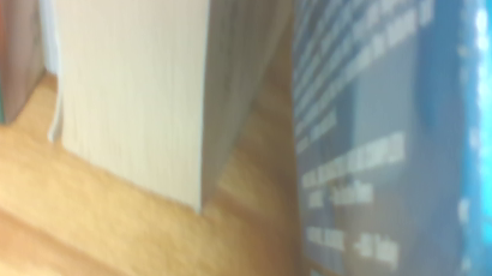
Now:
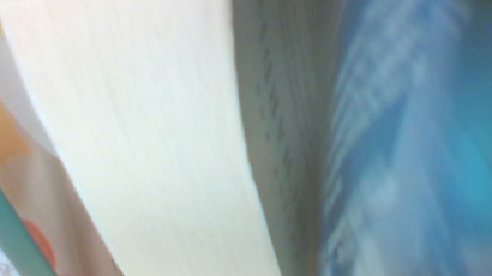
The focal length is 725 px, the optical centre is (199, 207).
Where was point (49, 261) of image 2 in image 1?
out of view
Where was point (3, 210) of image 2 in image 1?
out of view
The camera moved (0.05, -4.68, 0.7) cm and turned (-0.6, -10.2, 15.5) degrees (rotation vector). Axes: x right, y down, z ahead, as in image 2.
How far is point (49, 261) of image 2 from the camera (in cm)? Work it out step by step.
Same point in image 1: out of view, so can't triangulate
Depth ≈ 13.1 cm
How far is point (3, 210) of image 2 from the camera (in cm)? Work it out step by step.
Same point in image 1: out of view, so can't triangulate
Depth ≈ 12.3 cm
